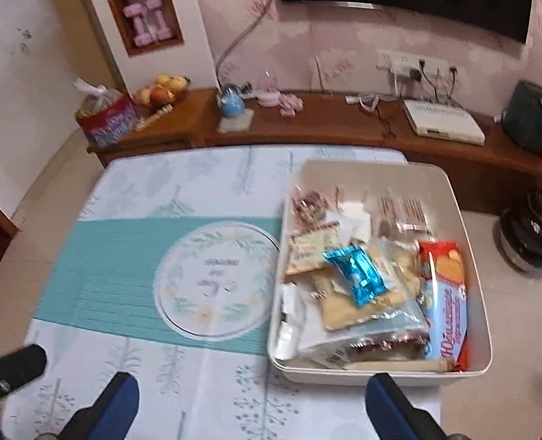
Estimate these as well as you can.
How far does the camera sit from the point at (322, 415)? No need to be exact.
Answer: 314 millimetres
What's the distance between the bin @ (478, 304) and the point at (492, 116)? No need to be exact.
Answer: 1503 millimetres
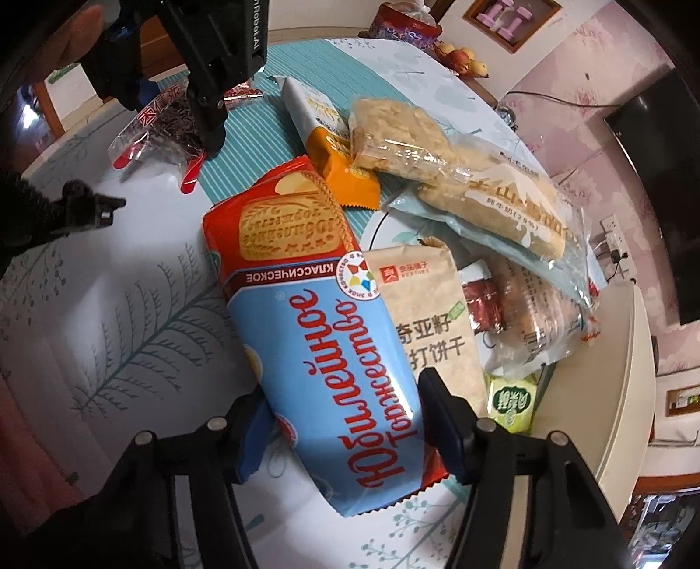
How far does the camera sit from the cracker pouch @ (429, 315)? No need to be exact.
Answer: 142 millimetres
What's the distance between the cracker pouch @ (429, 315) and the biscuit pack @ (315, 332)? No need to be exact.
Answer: 73 millimetres
